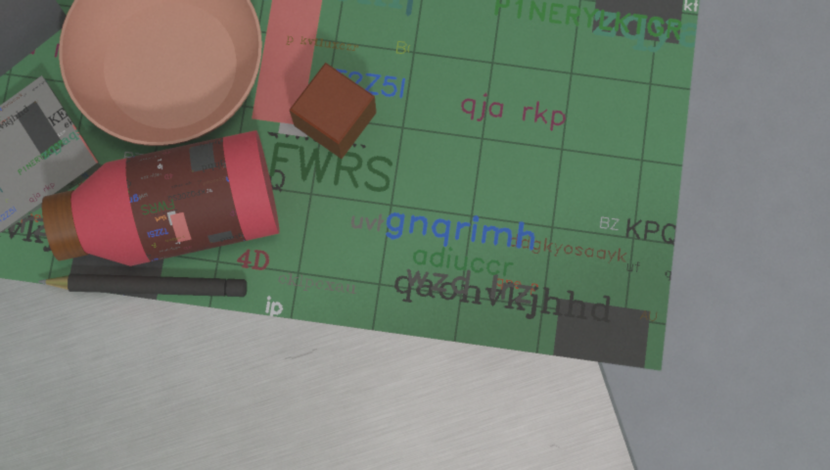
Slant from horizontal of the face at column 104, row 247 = 61 degrees
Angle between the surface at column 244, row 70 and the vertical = 38 degrees
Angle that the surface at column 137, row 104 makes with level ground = 0 degrees
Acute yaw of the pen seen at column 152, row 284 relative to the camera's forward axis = 88 degrees
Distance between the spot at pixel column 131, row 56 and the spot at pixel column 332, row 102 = 10.4 centimetres
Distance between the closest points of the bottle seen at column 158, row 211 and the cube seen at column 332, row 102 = 1.7 centimetres
